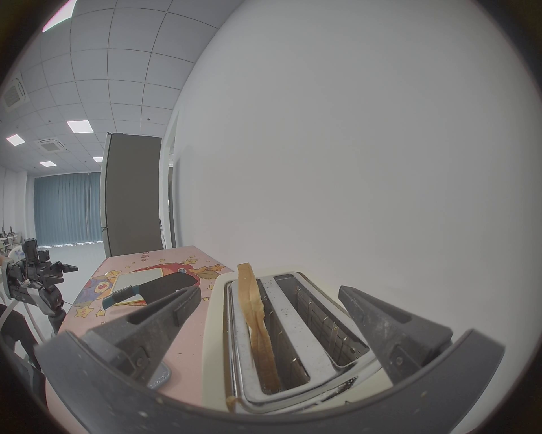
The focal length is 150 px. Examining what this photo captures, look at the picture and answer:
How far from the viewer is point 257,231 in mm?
428

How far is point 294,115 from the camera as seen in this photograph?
1.013 ft

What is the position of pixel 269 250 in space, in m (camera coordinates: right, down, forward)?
(-0.003, 0.090, 0.396)

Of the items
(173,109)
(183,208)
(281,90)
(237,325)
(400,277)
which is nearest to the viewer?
(237,325)

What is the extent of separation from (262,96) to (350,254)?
49.7 centimetres

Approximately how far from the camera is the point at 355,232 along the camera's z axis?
0.767ft

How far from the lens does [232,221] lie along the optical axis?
1.753 feet

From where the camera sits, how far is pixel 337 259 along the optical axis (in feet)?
0.85

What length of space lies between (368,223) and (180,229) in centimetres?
146.9

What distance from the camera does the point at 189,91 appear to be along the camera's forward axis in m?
1.17

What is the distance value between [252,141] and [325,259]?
1.287ft

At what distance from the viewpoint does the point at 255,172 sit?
42.5 cm

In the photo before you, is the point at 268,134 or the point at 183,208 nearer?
the point at 268,134

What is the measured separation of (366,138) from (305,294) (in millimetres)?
262

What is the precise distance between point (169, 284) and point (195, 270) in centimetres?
22.3

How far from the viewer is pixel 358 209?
0.23 m

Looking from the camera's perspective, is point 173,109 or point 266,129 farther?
point 173,109

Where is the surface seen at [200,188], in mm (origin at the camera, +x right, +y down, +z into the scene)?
(-400, -162, 779)

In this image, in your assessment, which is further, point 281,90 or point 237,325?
point 281,90

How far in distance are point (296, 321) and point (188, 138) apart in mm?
1346

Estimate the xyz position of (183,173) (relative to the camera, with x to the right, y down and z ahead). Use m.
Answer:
(-0.736, -0.371, 1.099)

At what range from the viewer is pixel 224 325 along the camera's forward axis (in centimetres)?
9.3

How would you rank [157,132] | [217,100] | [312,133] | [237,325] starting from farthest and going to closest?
1. [157,132]
2. [217,100]
3. [312,133]
4. [237,325]
